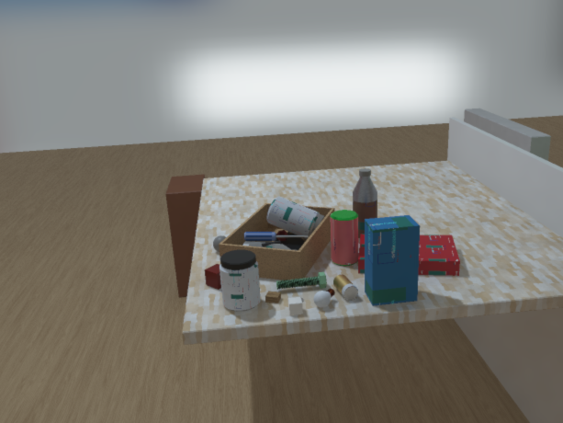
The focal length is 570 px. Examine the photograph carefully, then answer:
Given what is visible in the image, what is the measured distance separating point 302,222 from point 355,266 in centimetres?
18.5

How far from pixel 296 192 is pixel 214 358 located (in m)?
0.70

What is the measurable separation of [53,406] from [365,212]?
125.0cm

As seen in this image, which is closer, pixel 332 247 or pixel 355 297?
pixel 355 297

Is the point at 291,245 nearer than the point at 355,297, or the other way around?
the point at 355,297

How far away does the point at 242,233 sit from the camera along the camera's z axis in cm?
143.6

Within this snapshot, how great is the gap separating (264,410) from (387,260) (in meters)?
0.91

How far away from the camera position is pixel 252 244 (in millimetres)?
1374

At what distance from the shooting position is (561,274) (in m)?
1.25

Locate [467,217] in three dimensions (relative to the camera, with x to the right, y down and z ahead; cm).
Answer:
(53.3, 1.7, 161.2)

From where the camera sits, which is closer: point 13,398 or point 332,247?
point 332,247

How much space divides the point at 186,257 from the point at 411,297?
150.5 cm

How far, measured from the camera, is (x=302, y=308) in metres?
1.15

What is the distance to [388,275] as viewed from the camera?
1.15 m

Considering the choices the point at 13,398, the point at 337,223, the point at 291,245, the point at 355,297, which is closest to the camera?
the point at 355,297

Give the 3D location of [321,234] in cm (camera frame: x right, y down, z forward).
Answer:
(10.1, 5.9, 142.2)

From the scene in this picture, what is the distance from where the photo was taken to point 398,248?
3.706 feet

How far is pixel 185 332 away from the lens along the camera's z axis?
3.652 ft

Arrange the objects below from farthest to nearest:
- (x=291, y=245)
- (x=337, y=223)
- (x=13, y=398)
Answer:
(x=13, y=398) > (x=291, y=245) > (x=337, y=223)

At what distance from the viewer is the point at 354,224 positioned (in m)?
1.32

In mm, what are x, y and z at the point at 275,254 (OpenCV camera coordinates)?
(-14, 97, 1284)

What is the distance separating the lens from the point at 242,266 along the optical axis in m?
1.14

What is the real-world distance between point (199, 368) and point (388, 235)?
3.884ft
